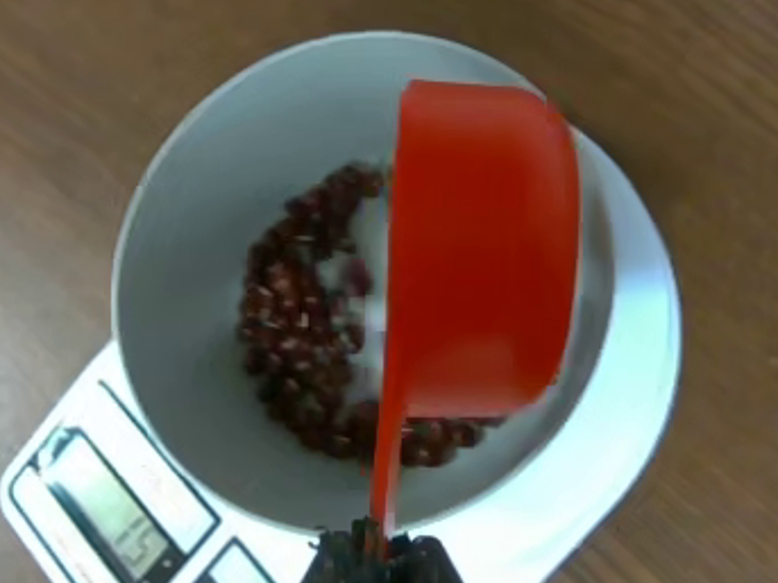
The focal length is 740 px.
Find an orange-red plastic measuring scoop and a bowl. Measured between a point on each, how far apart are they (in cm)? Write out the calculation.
Orange-red plastic measuring scoop: at (484, 180), depth ≈ 10.6 cm
Bowl: at (298, 119), depth ≈ 20.3 cm
Gap across the image ≈ 5.1 cm
Depth gap = 20.3 - 10.6 = 9.7 cm
Distance = sqrt(gap across the image^2 + depth gap^2) = sqrt(5.1^2 + 9.7^2) = 11.0 cm
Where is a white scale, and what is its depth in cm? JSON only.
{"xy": [178, 575], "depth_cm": 23.3}
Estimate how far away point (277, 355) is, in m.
0.211
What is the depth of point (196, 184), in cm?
19.8
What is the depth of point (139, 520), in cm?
24.0
